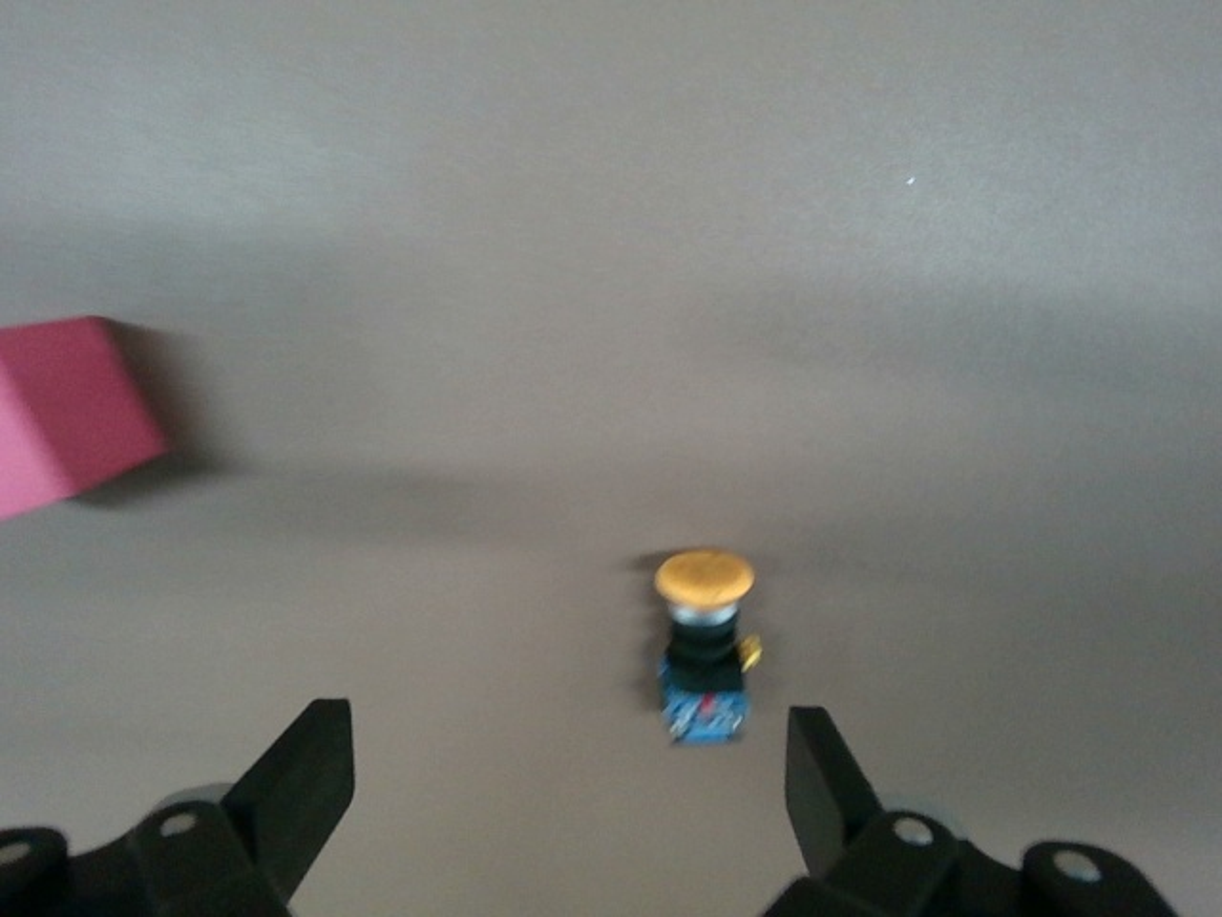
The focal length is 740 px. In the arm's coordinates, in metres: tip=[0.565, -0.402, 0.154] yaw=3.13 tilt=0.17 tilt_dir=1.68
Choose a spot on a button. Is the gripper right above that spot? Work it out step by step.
Button: pixel (701, 652)
Spot straight below the gripper: (584, 516)
Error right in the picture ≈ 0.048 m
Error up in the picture ≈ -0.051 m
Picture right, in the arm's axes = (cos(yaw), sin(yaw)) = (cos(3.13), sin(3.13)) = (-1.000, 0.012)
Picture up, in the arm's axes = (-sin(yaw), cos(yaw)) = (-0.012, -1.000)
Move = error right * picture right + error up * picture up = 0.048 * (-1.000, 0.012) + (-0.051) * (-0.012, -1.000) = (-0.047, 0.052) m
Target = tip + move = (0.565, -0.402) + (-0.047, 0.052) = (0.518, -0.350) m
Length of the move = sqrt((-0.047)^2 + 0.052^2) = 0.070 m
Lined up (within 0.02 m)? 0.070 >= 0.02, so no
